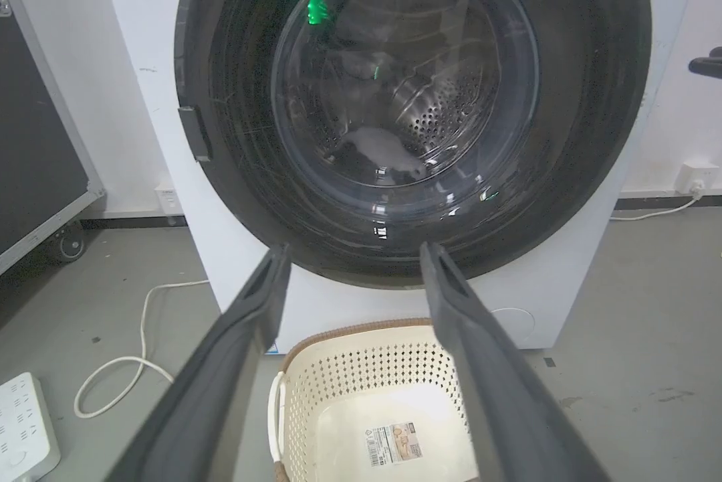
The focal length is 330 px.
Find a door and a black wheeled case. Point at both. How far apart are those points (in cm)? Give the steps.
Door: pixel (602, 134), depth: about 34.0 cm
Black wheeled case: pixel (0, 134), depth: about 73.4 cm
Offset in the image plane: about 113.5 cm
Depth offset = 73.4 - 34.0 = 39.4 cm
Straight-line distance = sqrt(offset in the image plane^2 + depth offset^2) = sqrt(113.5^2 + 39.4^2) = 120.1 cm
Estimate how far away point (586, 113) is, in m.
0.334
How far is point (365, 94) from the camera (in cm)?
41.2
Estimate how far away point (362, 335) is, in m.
0.527
